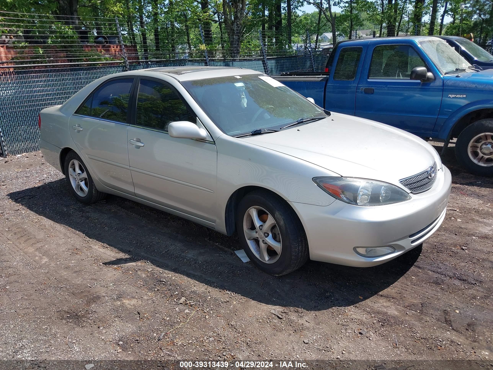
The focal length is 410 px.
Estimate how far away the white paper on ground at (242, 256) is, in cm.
402.3
